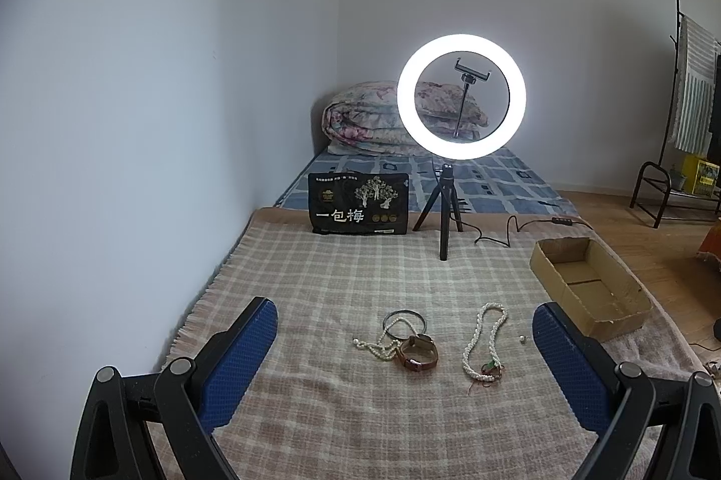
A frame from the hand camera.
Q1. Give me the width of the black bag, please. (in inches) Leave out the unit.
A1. 5.9

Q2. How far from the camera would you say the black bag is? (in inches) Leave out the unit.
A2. 28.5

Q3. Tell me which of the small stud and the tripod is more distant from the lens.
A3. tripod

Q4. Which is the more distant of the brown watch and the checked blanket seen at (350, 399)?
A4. brown watch

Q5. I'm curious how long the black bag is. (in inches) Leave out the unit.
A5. 9.4

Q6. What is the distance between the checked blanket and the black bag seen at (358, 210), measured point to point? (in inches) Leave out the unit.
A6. 17.6

